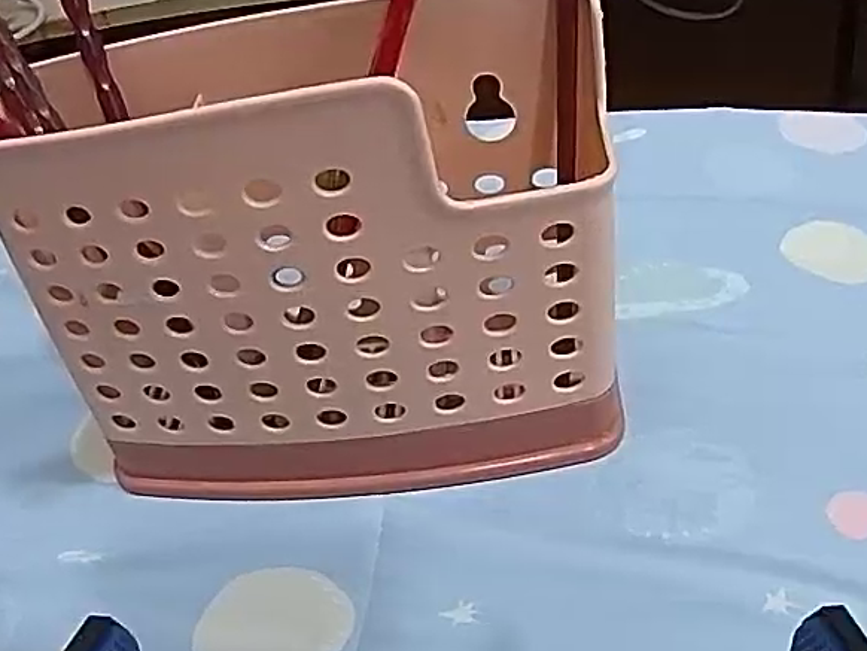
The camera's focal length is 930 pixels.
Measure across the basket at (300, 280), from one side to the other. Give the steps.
Physical size ≈ 15.9 cm
Opposite edges: (269, 13), (332, 493)
Size in the image = √((332 − 269)² + (493 − 13)²) = 484 px
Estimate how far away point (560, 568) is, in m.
0.281
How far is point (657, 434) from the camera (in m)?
0.315
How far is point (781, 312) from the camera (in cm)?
35.3
